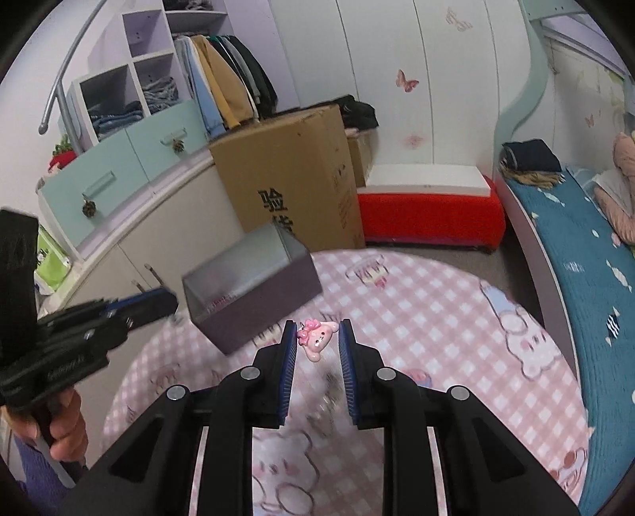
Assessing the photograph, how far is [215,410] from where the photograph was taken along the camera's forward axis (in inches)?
2.30

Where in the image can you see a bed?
(587, 254)

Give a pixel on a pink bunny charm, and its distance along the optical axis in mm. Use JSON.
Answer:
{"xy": [318, 343], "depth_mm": 119}

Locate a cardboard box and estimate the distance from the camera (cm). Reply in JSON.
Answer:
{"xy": [294, 179], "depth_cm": 79.3}

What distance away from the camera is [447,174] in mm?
1096

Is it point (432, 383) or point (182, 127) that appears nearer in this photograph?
point (432, 383)

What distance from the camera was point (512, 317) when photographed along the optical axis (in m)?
0.197

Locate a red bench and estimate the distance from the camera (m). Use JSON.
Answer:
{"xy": [429, 210], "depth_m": 1.078}

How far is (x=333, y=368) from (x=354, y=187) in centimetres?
95.6

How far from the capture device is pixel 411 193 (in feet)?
3.575

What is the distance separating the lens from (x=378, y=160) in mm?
1335

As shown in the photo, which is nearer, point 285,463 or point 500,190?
point 285,463

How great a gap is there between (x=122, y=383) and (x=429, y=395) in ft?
1.286

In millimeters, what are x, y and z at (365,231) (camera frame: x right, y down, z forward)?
(250, -184, 1291)

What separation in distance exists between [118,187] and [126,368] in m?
0.591

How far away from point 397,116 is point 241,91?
815 mm

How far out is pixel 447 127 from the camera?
1.046 m

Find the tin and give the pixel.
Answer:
(254, 282)

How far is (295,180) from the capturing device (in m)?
0.794

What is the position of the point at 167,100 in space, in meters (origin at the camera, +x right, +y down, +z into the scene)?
(-0.646, -0.708, 0.718)

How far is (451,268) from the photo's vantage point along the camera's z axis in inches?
10.55

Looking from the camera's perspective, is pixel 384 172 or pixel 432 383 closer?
pixel 432 383

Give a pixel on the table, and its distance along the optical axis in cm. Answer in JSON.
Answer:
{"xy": [437, 318], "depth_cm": 22.8}
